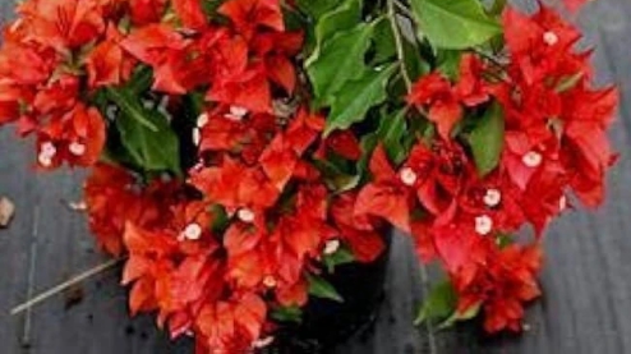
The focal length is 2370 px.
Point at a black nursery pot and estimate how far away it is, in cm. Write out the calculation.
Position in the image: (335, 313)
Opposite edges: (272, 353), (390, 251)
Size in the image = sqrt((390 - 272)**2 + (353 - 251)**2) = 156 px
Real size ~ 15.4 cm
Distance from the camera = focal length * real size / size in the image = 2370 * 15.4 / 156 = 234.0 cm
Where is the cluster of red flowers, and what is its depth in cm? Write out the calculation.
Position in the image: (507, 184)
Opposite edges: (459, 312), (566, 23)
Size in the image = sqrt((566 - 459)**2 + (312 - 23)**2) = 308 px
Real size ~ 25.4 cm
Distance from the camera = focal length * real size / size in the image = 2370 * 25.4 / 308 = 195.4 cm
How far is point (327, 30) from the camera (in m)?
1.915
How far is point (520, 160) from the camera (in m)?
1.915
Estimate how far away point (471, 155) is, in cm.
196.7
